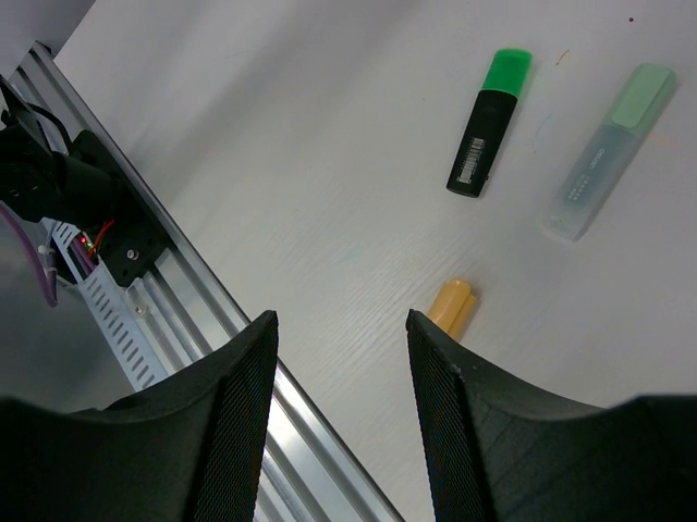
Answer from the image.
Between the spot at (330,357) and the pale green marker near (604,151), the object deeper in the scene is the spot at (330,357).
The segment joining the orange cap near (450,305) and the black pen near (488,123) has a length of 0.127 meters.
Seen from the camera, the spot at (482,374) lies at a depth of 0.090 meters.
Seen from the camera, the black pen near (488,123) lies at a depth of 0.289 meters.
